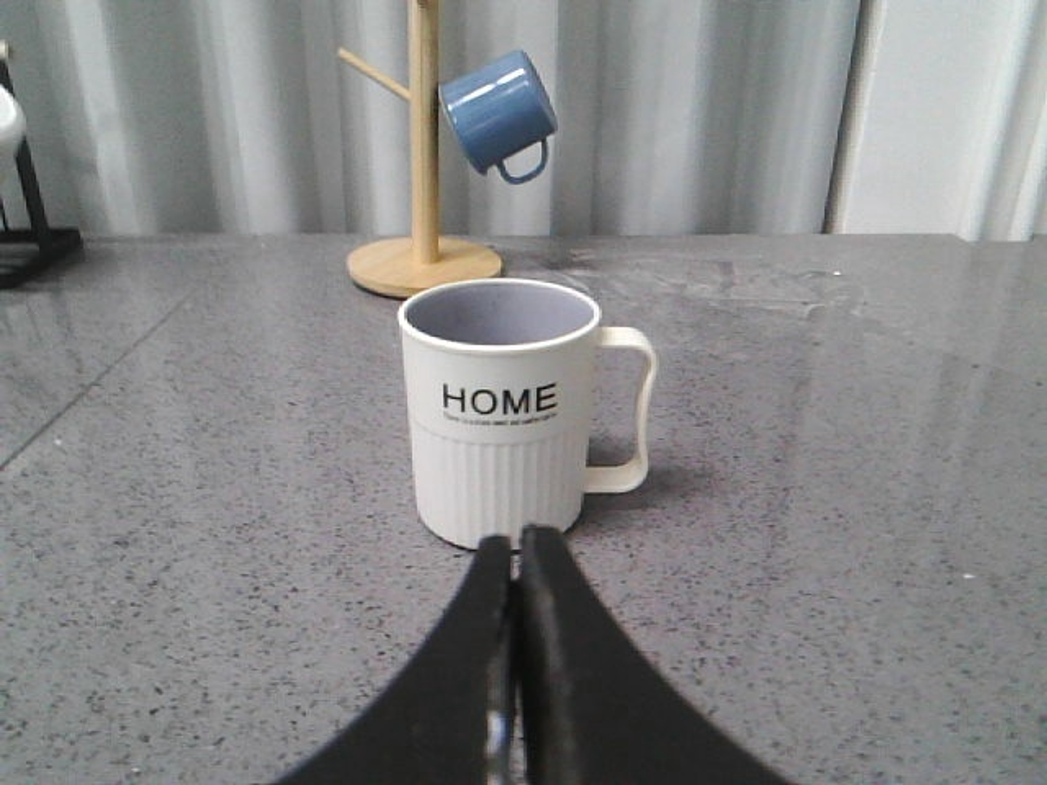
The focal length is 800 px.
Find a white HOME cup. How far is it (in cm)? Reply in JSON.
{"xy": [499, 350], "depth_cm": 29.5}
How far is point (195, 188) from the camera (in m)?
0.778
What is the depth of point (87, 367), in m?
0.498
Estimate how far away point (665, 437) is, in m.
0.428
